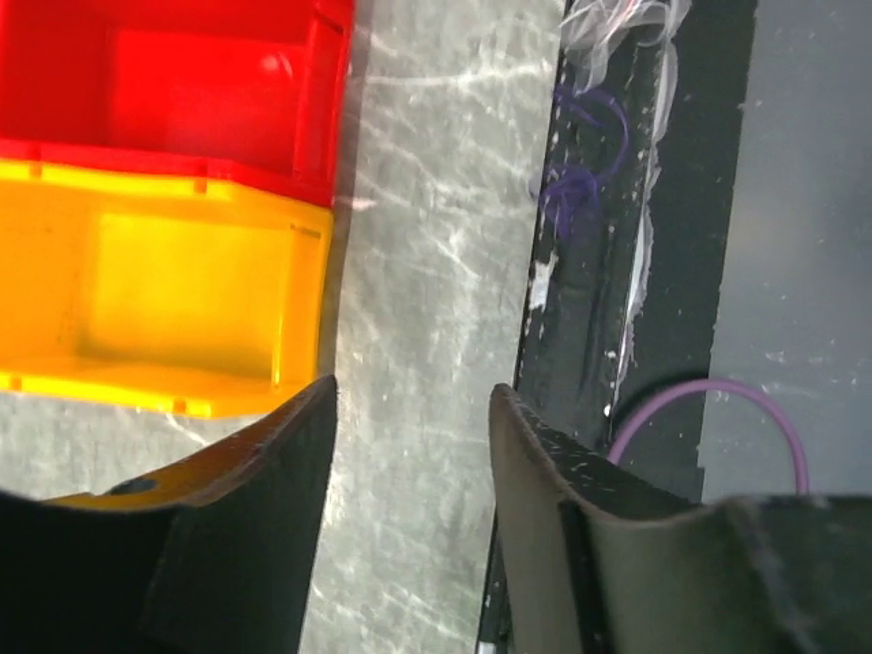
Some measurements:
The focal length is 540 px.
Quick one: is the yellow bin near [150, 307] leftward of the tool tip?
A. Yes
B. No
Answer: A. Yes
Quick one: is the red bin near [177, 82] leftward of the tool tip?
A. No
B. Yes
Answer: B. Yes
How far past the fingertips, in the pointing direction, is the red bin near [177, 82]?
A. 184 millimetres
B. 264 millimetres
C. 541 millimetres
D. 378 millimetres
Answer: B. 264 millimetres
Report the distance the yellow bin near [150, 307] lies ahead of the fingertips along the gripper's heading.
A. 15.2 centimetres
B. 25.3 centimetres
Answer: A. 15.2 centimetres
